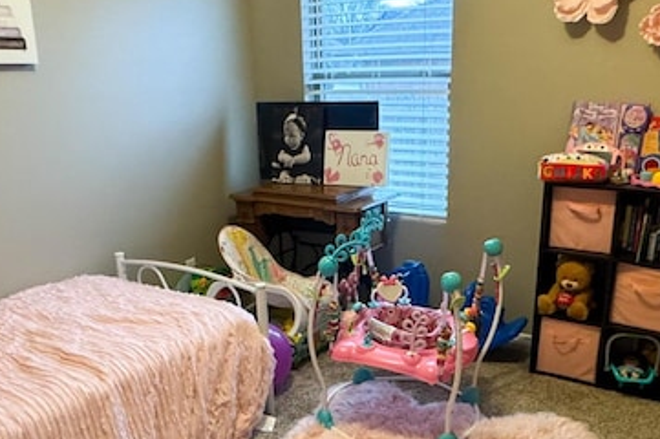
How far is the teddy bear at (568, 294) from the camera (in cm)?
295.5
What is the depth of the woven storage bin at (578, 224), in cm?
284.6
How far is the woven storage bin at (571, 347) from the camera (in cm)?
302.7
